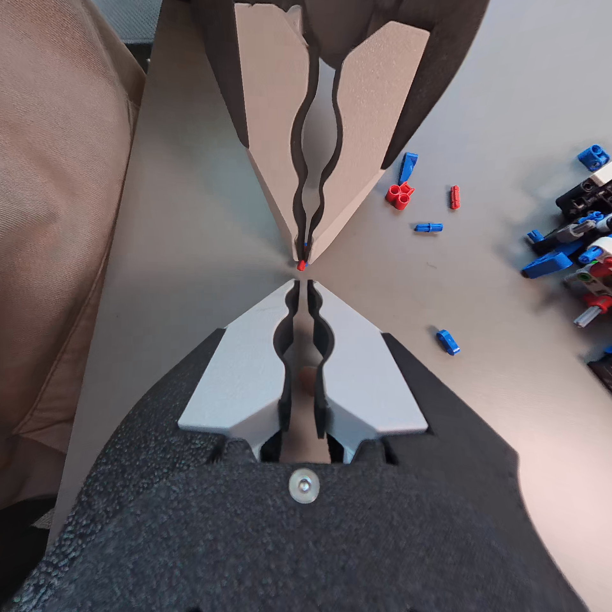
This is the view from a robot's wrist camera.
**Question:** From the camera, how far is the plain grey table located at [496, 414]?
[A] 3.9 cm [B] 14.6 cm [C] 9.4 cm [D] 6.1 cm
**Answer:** [B]

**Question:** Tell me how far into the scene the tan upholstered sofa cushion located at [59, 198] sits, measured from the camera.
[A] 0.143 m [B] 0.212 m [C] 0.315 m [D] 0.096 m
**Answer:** [A]

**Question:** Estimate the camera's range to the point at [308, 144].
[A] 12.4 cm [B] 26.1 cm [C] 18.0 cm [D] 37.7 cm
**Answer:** [C]

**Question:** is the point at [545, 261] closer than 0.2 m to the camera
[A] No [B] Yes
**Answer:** [B]

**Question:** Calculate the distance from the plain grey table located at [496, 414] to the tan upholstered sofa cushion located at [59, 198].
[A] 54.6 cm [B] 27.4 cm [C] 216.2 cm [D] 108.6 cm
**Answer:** [B]

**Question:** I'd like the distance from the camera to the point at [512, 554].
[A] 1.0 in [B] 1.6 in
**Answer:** [B]

